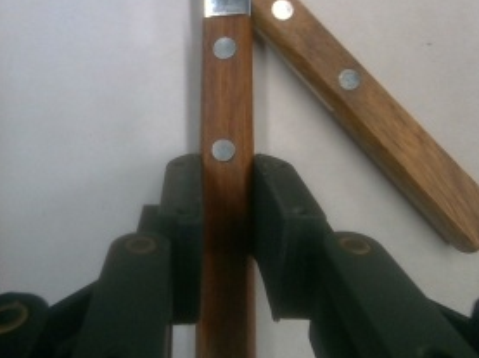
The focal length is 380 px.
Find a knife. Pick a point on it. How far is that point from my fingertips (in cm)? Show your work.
Where the fingertips would meet: at (222, 181), depth: about 11.2 cm
Knife: at (225, 125), depth: about 8.7 cm
Ahead = object depth - fingertip depth = 8.7 - 11.2 = -2.5 cm
Right of the fingertips: about -0.1 cm
Down from the fingertips: about -1.4 cm
Total distance = sqrt(ahead^2 + right^2 + down^2) = sqrt((-2.5)^2 + (-0.1)^2 + (-1.4)^2) = 2.9 cm
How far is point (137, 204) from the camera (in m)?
0.112
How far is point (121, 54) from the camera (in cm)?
11.4
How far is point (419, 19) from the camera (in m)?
0.119
